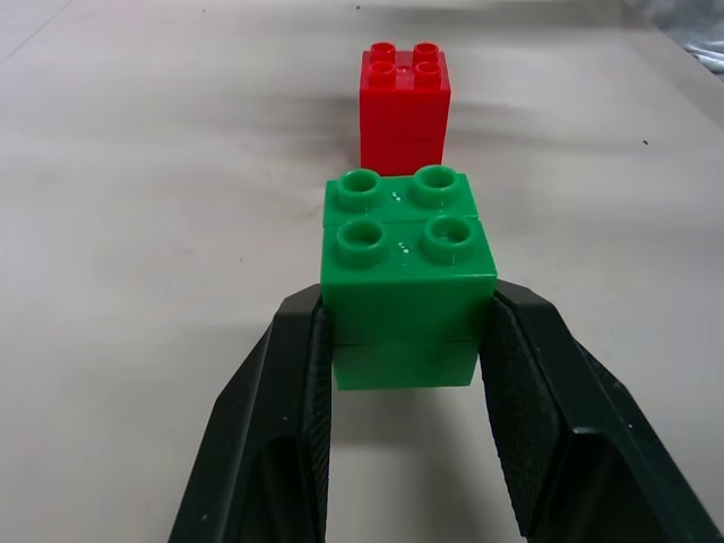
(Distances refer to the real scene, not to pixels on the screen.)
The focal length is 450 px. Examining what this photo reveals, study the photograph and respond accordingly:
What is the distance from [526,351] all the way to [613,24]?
301 millimetres

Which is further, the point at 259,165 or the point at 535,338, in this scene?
the point at 259,165

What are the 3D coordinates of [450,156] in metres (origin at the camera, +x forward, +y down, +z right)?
(0.189, -0.049, 0.037)

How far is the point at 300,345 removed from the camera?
0.070 metres

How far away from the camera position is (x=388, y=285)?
0.080m

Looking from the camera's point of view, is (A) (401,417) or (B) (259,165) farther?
(B) (259,165)

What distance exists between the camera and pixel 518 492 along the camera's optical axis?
7.2 centimetres

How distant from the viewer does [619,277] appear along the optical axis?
0.464 ft

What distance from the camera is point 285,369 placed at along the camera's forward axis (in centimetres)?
6.6

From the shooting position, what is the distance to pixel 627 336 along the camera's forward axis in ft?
0.415

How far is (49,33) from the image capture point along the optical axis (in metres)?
0.289

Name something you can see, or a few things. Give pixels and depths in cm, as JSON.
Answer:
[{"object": "red cube", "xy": [404, 104], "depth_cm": 15.6}, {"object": "green cube", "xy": [406, 272], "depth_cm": 8.1}]

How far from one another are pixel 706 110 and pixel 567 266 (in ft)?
0.447

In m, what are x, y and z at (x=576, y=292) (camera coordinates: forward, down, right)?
(0.140, 0.006, 0.068)

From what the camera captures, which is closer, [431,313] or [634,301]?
[431,313]

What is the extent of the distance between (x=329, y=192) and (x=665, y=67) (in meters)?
0.238

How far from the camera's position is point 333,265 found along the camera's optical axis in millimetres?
84

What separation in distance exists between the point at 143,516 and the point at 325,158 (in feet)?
0.466
